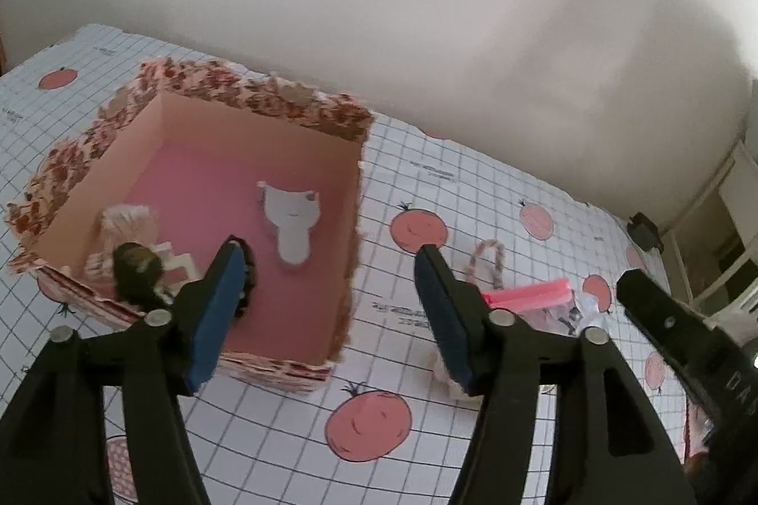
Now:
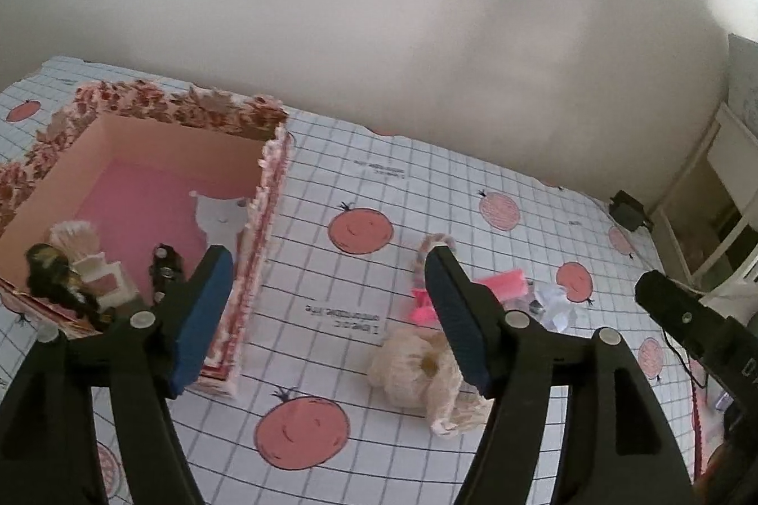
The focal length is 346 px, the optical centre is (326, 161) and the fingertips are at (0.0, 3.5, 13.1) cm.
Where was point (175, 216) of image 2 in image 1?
[242, 207]
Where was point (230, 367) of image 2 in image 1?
[332, 367]
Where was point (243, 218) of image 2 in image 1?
[314, 212]
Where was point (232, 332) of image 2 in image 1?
[340, 332]
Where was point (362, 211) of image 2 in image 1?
[420, 212]
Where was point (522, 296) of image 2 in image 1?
[565, 303]
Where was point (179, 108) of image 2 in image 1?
[253, 95]
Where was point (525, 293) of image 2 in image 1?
[568, 300]
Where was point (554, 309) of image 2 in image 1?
[588, 317]
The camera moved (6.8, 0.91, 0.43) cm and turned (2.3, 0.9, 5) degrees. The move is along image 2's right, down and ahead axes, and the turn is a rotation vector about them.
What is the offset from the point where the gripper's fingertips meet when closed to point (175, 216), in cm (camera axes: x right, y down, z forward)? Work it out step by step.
Match in image 1: (242, 207)
Lens distortion: too large to triangulate
Depth ≈ 32.9 cm
Right of the camera ≈ -15.5 cm
Down from the camera ≈ 5.6 cm
Offset = (right, down, depth) − fingertips = (-15.5, 5.6, 32.9) − (0.0, 3.5, 13.1) = (-15.5, 2.1, 19.8) cm
Would the fingertips close on that exact spot? no
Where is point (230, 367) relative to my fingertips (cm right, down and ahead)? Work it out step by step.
Match in image 1: (332, 367)
Lens distortion: too large to triangulate
Depth ≈ 17.2 cm
Right of the camera ≈ -5.6 cm
Down from the camera ≈ 12.1 cm
Offset = (right, down, depth) − fingertips = (-5.6, 12.1, 17.2) − (0.0, 3.5, 13.1) = (-5.6, 8.6, 4.1) cm
Would the fingertips close on that exact spot? no
